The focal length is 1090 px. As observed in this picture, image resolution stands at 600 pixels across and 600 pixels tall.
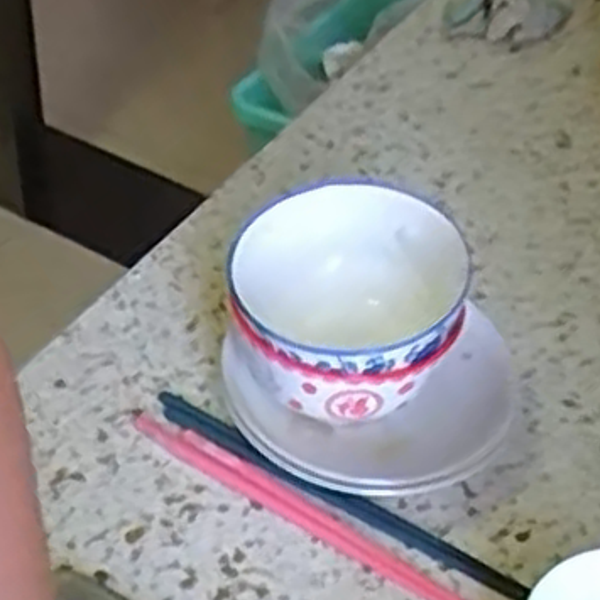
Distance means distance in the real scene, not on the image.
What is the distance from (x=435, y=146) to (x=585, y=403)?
0.257 metres

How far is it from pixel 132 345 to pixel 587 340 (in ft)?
0.933

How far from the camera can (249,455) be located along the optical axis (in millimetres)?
606

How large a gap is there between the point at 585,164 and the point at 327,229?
293 millimetres

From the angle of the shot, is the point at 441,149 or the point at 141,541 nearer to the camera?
the point at 141,541

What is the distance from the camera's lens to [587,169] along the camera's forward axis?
83.7cm

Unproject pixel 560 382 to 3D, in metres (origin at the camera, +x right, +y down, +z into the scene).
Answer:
(0.157, 0.051, 0.671)

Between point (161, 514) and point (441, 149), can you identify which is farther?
point (441, 149)

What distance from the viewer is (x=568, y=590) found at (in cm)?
53.6

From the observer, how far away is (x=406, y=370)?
557 millimetres

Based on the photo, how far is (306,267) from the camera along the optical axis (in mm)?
613

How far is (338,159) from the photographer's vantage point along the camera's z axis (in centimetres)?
82.3

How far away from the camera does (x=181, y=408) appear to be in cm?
63.1

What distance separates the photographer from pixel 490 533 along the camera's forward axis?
0.590 meters

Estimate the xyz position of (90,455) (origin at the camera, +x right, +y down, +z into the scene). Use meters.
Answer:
(-0.118, 0.087, 0.603)

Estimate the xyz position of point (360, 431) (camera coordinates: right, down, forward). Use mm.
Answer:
(35, 76, 624)

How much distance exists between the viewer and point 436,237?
62.6 centimetres

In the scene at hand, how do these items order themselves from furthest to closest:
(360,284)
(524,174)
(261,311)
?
(524,174), (360,284), (261,311)

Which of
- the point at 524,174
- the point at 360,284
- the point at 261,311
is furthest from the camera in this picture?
the point at 524,174

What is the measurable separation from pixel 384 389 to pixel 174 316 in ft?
0.592

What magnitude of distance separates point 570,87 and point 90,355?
0.485 meters

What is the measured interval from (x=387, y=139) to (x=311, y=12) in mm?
250
